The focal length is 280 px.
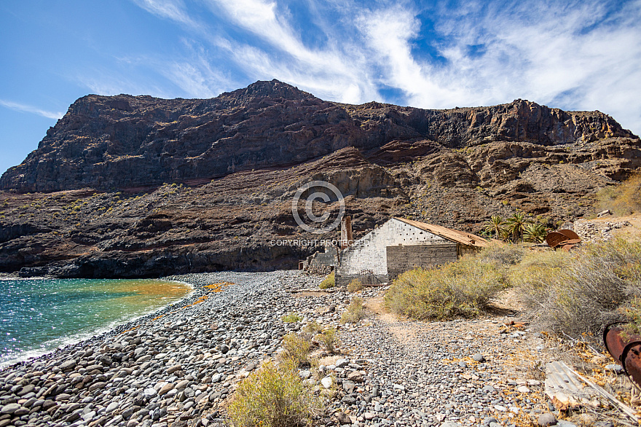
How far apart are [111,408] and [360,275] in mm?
11177

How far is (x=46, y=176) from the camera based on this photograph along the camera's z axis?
75.8m

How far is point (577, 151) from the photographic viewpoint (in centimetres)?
4681

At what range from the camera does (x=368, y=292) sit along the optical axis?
1305 centimetres

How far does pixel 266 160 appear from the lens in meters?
75.1

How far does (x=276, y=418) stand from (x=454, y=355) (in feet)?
10.2

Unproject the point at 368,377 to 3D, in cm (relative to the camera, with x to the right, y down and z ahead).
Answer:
(77, 262, 454)

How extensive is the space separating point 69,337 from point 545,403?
16.4m

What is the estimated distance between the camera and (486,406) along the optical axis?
3.35m

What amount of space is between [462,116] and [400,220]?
72116 mm

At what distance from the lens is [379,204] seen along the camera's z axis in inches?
1731

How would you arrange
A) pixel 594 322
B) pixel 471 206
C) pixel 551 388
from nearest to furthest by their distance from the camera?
pixel 551 388 < pixel 594 322 < pixel 471 206

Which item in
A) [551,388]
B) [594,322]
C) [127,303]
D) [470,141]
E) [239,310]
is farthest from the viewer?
[470,141]

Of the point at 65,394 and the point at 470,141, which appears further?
the point at 470,141

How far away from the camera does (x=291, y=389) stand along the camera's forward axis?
148 inches

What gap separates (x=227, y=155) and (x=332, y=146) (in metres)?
29.3

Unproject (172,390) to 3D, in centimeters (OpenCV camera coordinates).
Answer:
(-305, 364, 583)

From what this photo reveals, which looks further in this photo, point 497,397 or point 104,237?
point 104,237

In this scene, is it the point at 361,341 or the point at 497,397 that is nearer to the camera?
the point at 497,397

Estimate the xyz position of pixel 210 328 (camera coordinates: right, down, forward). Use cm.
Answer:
(-388, 408, 1001)

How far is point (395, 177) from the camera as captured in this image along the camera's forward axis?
52.3 metres

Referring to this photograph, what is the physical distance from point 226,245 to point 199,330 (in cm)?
3470

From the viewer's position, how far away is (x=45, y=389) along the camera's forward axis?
7.14m
